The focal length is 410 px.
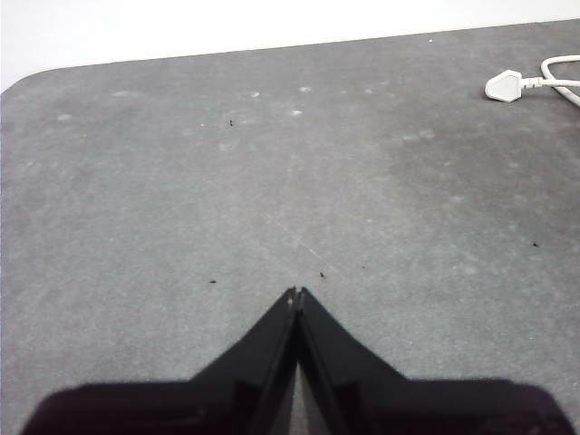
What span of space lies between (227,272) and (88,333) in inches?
3.49

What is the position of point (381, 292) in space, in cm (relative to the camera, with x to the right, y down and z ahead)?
(5.2, 4.6, 25.5)

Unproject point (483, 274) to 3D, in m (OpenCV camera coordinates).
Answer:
(0.118, 0.036, 0.262)

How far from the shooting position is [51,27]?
627 mm

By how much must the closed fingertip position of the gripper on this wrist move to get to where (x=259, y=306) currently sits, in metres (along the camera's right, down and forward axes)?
(-0.023, 0.027, 0.119)

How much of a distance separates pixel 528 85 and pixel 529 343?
13.65 inches

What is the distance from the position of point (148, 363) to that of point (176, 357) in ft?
0.049

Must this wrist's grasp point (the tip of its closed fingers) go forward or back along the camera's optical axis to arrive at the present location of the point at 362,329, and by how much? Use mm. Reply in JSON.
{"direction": "forward", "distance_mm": 102}

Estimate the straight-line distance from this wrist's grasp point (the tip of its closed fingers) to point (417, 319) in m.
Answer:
0.130

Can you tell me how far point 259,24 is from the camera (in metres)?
0.659

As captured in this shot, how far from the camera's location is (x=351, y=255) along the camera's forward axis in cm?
28.3

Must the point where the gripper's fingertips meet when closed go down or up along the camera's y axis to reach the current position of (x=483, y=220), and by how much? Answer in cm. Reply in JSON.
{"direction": "up", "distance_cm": 2.5}

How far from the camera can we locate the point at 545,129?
0.404 metres

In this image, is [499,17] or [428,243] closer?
[428,243]

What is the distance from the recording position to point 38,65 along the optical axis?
25.84 inches

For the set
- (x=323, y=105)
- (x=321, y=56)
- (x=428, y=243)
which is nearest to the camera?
(x=428, y=243)

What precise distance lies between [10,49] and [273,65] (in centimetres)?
41.1

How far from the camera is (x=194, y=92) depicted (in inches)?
21.38

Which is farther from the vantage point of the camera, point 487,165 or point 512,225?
point 487,165

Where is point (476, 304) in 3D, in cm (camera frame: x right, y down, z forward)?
(10.5, 5.1, 24.3)

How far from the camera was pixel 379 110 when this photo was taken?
0.466 meters

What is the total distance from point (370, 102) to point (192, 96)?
0.748ft

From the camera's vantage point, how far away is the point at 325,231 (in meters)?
0.304

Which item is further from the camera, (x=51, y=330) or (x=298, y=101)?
(x=298, y=101)

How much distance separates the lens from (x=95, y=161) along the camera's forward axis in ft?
1.350

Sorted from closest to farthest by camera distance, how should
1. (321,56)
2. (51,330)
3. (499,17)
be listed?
(51,330) < (321,56) < (499,17)

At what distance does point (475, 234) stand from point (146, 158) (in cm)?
30.8
